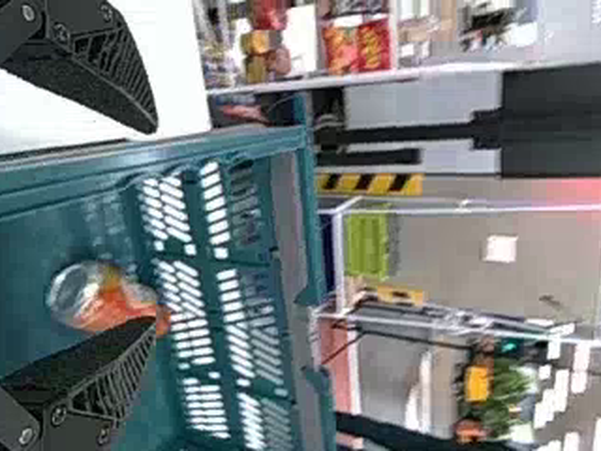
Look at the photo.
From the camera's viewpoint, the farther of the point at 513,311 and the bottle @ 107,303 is the point at 513,311.
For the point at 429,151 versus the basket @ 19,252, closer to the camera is the basket @ 19,252.
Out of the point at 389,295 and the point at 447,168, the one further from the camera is the point at 389,295.
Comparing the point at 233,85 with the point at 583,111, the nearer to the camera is the point at 583,111.
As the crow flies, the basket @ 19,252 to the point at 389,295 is 7 feet.
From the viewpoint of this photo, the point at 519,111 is 4 feet away.
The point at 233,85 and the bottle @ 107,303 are 4 feet apart.
